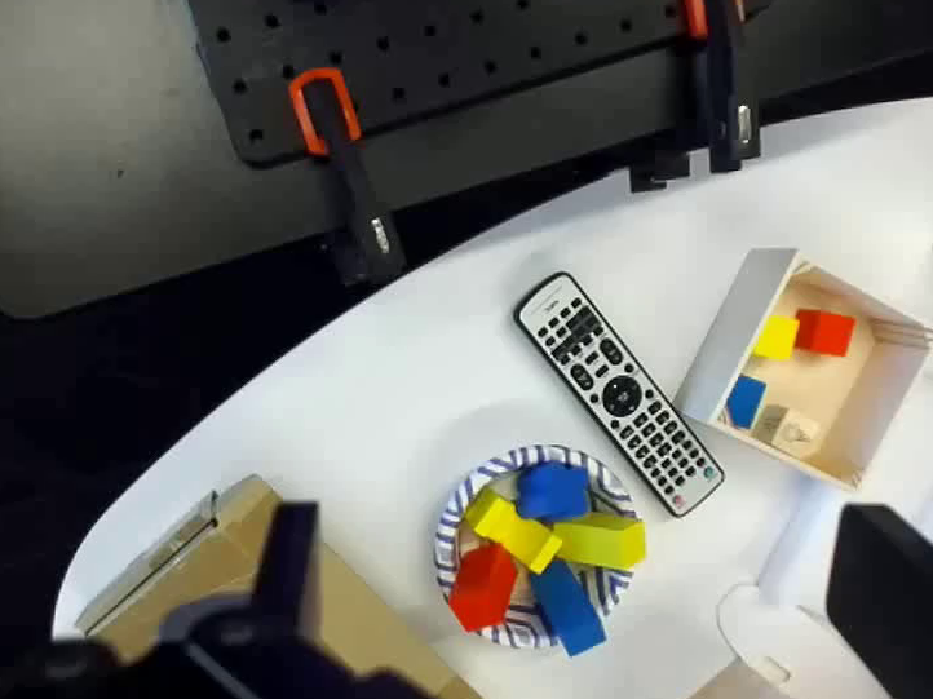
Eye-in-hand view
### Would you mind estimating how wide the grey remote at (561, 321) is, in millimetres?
around 49 millimetres

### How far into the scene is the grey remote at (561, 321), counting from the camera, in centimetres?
around 66.4 centimetres

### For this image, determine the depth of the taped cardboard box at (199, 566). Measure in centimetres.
around 61.5 centimetres

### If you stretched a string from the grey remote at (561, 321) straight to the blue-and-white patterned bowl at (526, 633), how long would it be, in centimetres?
around 22.8 centimetres

